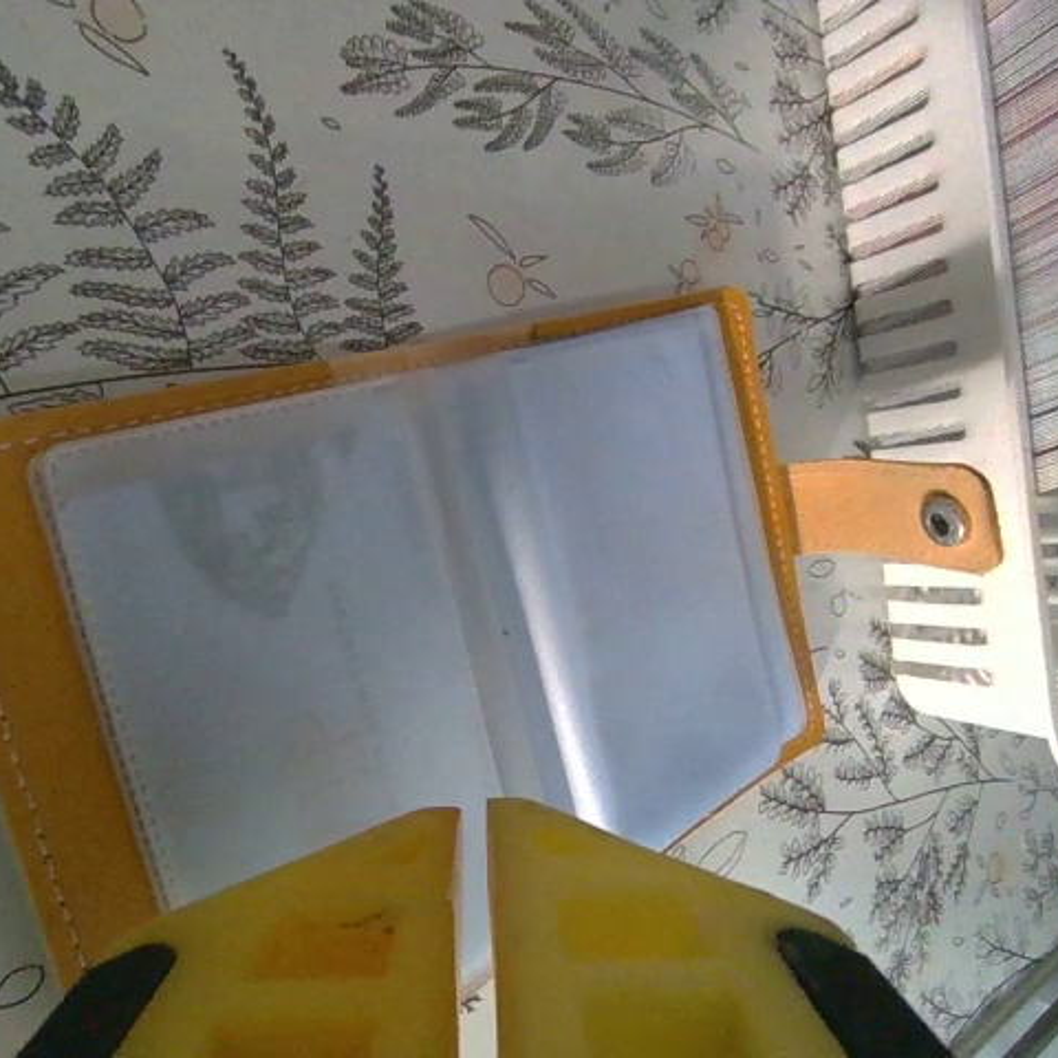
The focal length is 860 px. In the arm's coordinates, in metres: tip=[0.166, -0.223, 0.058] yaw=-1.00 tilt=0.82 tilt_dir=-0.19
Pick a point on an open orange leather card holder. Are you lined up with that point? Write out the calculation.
Open orange leather card holder: at (411, 598)
Going straight down, the gripper lands at: (332, 795)
Error right in the picture ≈ 0.012 m
Error up in the picture ≈ 0.028 m
Picture right, in the arm's axes = (cos(yaw), sin(yaw)) = (cos(-1.00), sin(-1.00)) = (0.540, -0.841)
Picture up, in the arm's axes = (-sin(yaw), cos(yaw)) = (0.841, 0.540)
Move = error right × picture right + error up × picture up = 0.012 × (0.540, -0.841) + 0.028 × (0.841, 0.540) = (0.030, 0.005) m
Goal = tip + move = (0.166, -0.223) + (0.030, 0.005) = (0.196, -0.218) m
Length of the move = √(0.030² + 0.005²) = 0.030 m
Lined up (within 0.02 m)? 0.030 ≥ 0.02, so no
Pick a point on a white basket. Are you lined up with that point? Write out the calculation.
White basket: at (915, 331)
Going straight down, the gripper lands at: (332, 795)
Error right in the picture ≈ 0.147 m
Error up in the picture ≈ 0.091 m
Picture right, in the arm's axes = (cos(yaw), sin(yaw)) = (cos(-1.00), sin(-1.00)) = (0.540, -0.841)
Picture up, in the arm's axes = (-sin(yaw), cos(yaw)) = (0.841, 0.540)
Move = error right × picture right + error up × picture up = 0.147 × (0.540, -0.841) + 0.091 × (0.841, 0.540) = (0.156, -0.074) m
Goal = tip + move = (0.166, -0.223) + (0.156, -0.074) = (0.322, -0.297) m
Length of the move = √(0.156² + (-0.074)²) = 0.173 m
Lined up (within 0.02 m)? 0.173 ≥ 0.02, so no
